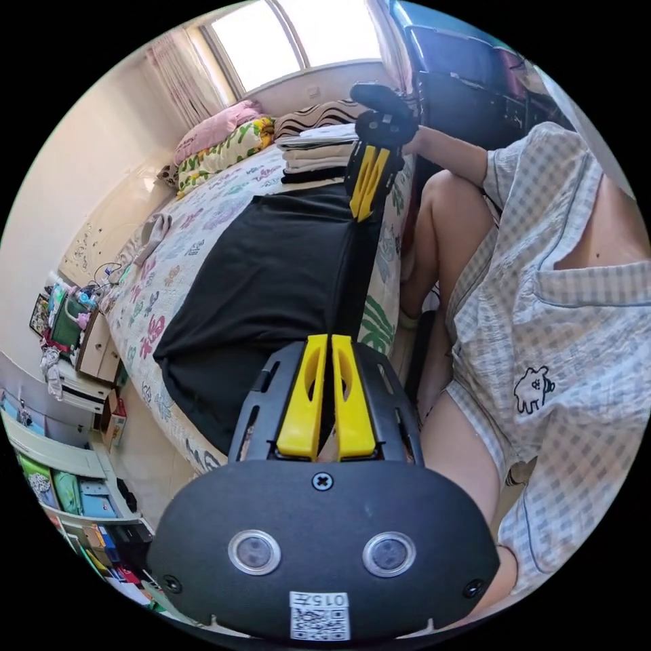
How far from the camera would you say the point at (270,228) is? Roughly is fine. Maybe 327 millimetres.
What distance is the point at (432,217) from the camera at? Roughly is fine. 374 millimetres.
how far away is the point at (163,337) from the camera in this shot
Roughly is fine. Estimated at 281 millimetres.
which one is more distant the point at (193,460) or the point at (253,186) The point at (253,186) is deeper.
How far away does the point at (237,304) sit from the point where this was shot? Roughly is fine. Its depth is about 264 millimetres.
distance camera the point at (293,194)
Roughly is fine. Roughly 383 millimetres from the viewpoint.
